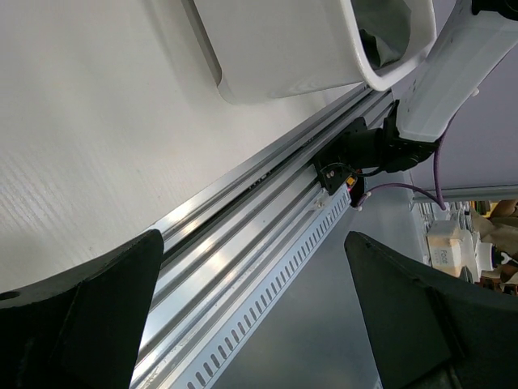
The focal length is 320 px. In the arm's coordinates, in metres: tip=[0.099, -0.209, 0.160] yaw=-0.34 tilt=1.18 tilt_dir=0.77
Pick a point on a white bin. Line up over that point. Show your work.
White bin: pixel (279, 48)
Where the gripper would land: (114, 234)
Gap right in the image ~ 0.080 m
Gap up in the image ~ 0.154 m
Image right, in the arm's axes = (cos(yaw), sin(yaw)) = (cos(-0.34), sin(-0.34)) = (0.943, -0.333)
Image up, in the arm's axes = (-sin(yaw), cos(yaw)) = (0.333, 0.943)
Move = gap right * image right + gap up * image up = 0.080 * (0.943, -0.333) + 0.154 * (0.333, 0.943) = (0.127, 0.119) m
Goal = tip + move = (0.099, -0.209) + (0.127, 0.119) = (0.226, -0.090) m
Length of the move = sqrt(0.127**2 + 0.119**2) = 0.174 m
Lined up before moving (within 0.02 m)? 0.174 >= 0.02, so no
